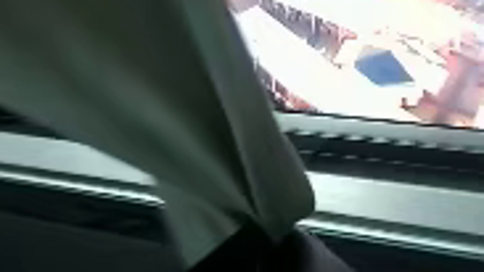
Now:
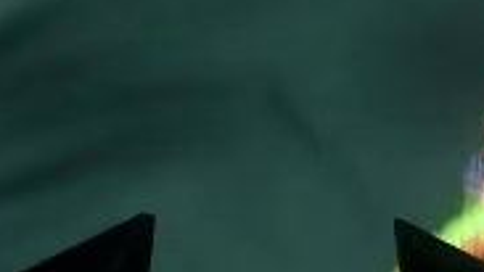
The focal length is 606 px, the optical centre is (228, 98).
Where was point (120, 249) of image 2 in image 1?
on the gripper
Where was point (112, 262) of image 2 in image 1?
on the gripper
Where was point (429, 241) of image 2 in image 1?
on the gripper
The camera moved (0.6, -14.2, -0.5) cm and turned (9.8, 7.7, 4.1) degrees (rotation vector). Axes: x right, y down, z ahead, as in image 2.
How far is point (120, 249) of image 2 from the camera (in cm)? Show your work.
Same point in image 1: it moves with the camera, so can't triangulate
Depth ≈ 14.1 cm
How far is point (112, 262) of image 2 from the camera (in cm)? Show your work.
Same point in image 1: it moves with the camera, so can't triangulate
Depth ≈ 13.5 cm
